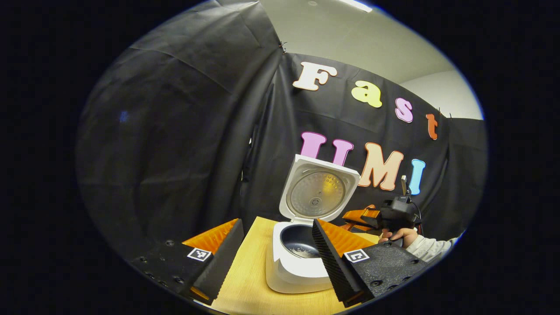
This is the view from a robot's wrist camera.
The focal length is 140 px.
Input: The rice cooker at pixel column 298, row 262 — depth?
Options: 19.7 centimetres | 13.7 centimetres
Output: 19.7 centimetres
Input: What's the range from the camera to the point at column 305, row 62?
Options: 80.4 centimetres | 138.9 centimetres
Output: 80.4 centimetres
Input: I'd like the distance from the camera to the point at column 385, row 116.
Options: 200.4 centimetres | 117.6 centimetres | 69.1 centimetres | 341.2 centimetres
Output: 69.1 centimetres
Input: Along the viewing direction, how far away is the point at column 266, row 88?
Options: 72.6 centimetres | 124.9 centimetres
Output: 72.6 centimetres
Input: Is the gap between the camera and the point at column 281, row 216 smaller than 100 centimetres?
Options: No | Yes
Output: Yes
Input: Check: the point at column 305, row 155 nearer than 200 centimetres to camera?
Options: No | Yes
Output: Yes
